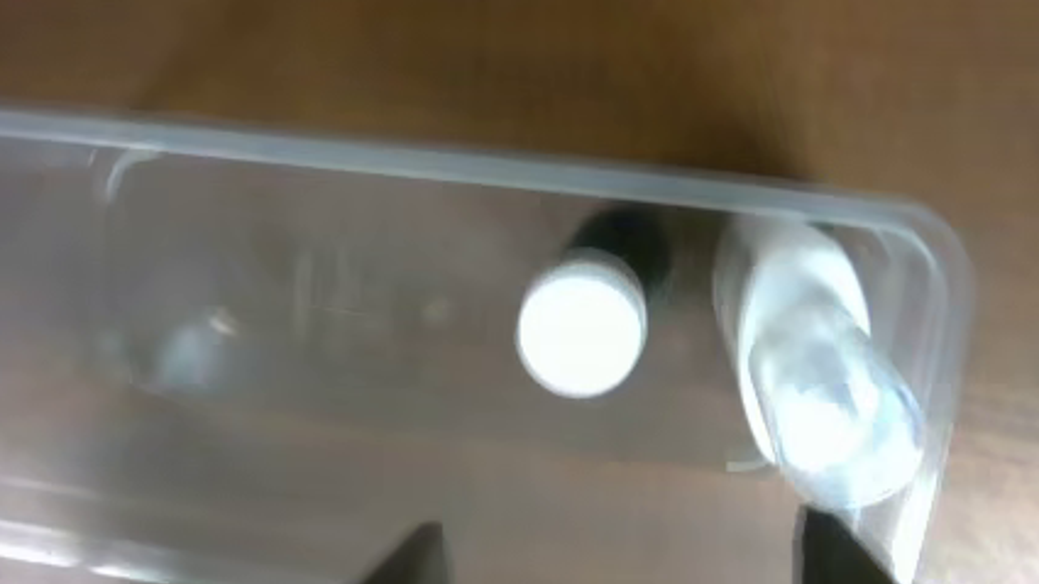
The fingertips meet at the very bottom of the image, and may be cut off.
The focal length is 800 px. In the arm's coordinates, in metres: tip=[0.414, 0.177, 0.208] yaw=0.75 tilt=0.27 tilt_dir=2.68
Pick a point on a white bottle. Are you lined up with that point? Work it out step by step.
White bottle: pixel (820, 401)
Spot straight below the gripper: (631, 351)
Offset right in the image ≈ 0.043 m
Offset up in the image ≈ -0.010 m
Image right, in the arm's axes = (cos(yaw), sin(yaw)) = (cos(0.75), sin(0.75)) = (0.732, 0.682)
Image up, in the arm's axes = (-sin(yaw), cos(yaw)) = (-0.682, 0.732)
Move = offset right × image right + offset up × image up = 0.043 × (0.732, 0.682) + (-0.010) × (-0.682, 0.732) = (0.038, 0.022) m
Goal = tip + move = (0.414, 0.177) + (0.038, 0.022) = (0.452, 0.199) m
Distance to move = √(0.038² + 0.022²) = 0.044 m
Lined up (within 0.02 m)? 0.044 ≥ 0.02, so no
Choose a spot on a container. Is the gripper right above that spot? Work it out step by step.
Container: pixel (177, 377)
Spot straight below the gripper: (631, 351)
Offset right in the image ≈ -0.199 m
Offset up in the image ≈ -0.054 m
Image right, in the arm's axes = (cos(yaw), sin(yaw)) = (cos(0.75), sin(0.75)) = (0.732, 0.682)
Image up, in the arm's axes = (-sin(yaw), cos(yaw)) = (-0.682, 0.732)
Move = offset right × image right + offset up × image up = -0.199 × (0.732, 0.682) + (-0.054) × (-0.682, 0.732) = (-0.109, -0.175) m
Goal = tip + move = (0.414, 0.177) + (-0.109, -0.175) = (0.305, 0.002) m
Distance to move = √((-0.109)² + (-0.175)²) = 0.206 m
Lined up (within 0.02 m)? 0.206 ≥ 0.02, so no
